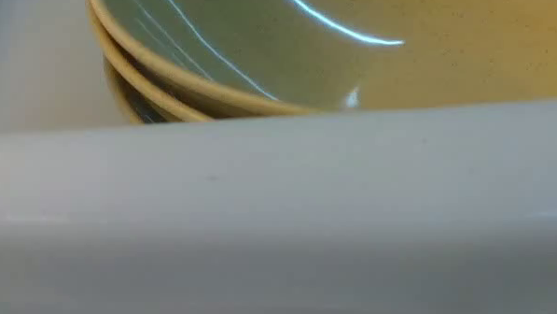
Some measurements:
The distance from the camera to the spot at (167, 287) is twelve centimetres.
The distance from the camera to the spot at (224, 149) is thirteen centimetres.
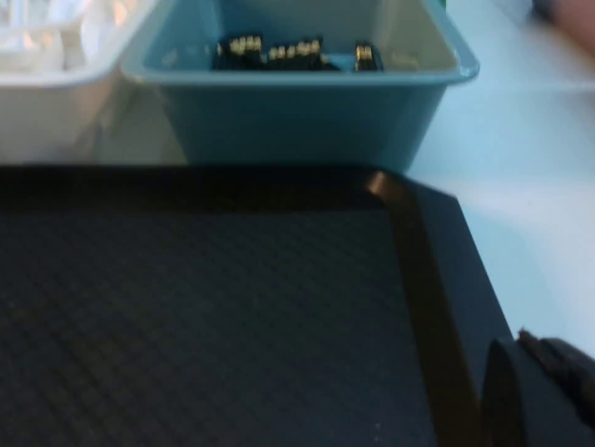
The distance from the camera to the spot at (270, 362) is twenty-eight centimetres.
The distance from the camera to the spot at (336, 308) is thirty-one centimetres.
